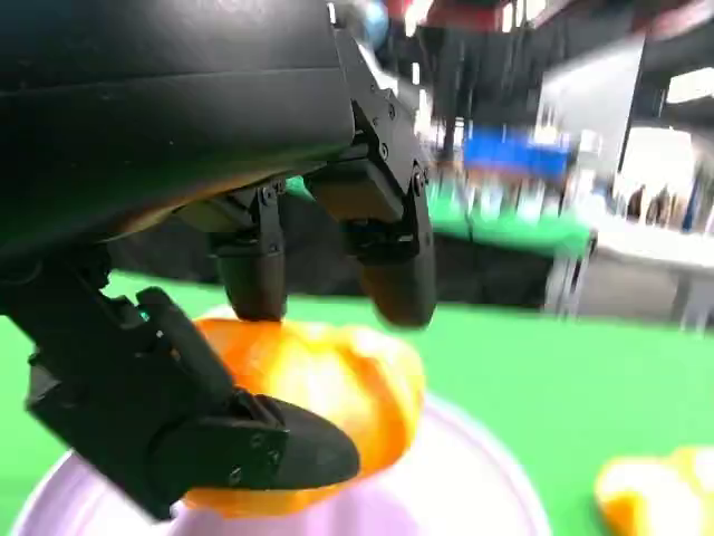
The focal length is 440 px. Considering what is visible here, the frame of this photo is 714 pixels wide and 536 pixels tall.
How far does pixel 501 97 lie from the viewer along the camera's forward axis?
2.35 m

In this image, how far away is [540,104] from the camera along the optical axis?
65.53 inches

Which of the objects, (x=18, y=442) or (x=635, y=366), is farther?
(x=635, y=366)

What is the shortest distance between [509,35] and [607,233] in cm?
164.1

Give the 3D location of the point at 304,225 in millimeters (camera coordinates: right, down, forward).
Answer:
(-122, -92, 910)

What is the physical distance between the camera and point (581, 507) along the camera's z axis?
0.22m

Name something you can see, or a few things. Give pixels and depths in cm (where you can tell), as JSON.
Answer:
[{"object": "bread", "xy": [336, 391]}, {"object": "plate", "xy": [469, 491], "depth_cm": 21.0}]

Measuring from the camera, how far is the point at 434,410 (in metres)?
0.25

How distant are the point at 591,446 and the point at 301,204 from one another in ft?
2.37

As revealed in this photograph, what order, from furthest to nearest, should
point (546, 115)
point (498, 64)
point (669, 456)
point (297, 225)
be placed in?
point (498, 64), point (546, 115), point (297, 225), point (669, 456)

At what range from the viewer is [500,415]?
30.0cm

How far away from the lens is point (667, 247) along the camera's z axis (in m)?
1.02

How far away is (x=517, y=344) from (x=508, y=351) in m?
0.03

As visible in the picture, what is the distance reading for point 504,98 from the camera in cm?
235.1

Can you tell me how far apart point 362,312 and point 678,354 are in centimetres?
34.2

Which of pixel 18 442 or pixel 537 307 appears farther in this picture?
pixel 537 307

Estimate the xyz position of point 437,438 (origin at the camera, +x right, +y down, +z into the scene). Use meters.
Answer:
(0.041, 0.092, 0.240)

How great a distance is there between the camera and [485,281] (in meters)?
0.94
